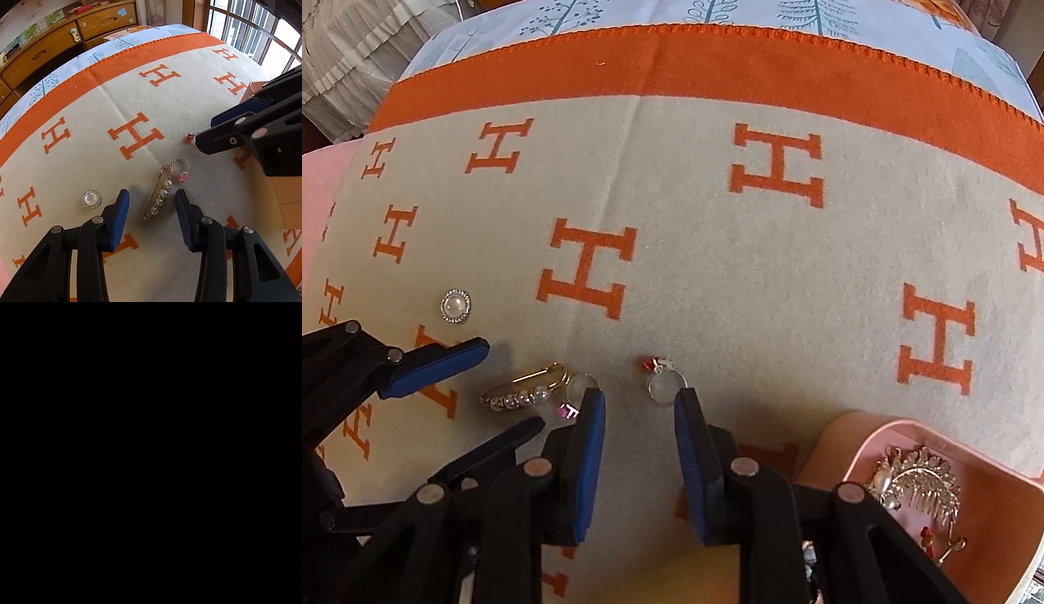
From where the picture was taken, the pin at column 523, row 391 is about 155 mm away.
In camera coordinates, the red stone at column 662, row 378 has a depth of 150 mm.
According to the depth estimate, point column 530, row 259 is 174 mm from the camera.
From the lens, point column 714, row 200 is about 163 mm away.
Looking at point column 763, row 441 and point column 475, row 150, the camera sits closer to point column 763, row 441.
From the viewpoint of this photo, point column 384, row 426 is 172 mm away.
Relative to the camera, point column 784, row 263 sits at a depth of 152 mm.
